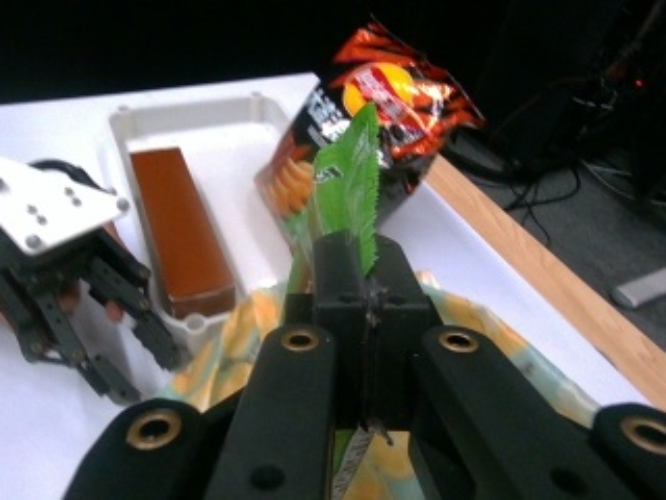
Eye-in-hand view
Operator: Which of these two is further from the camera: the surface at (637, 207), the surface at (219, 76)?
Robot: the surface at (637, 207)
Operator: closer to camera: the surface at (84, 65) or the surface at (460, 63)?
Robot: the surface at (84, 65)
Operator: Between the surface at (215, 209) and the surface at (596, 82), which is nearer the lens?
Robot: the surface at (215, 209)
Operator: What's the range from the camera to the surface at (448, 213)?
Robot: 0.52 m
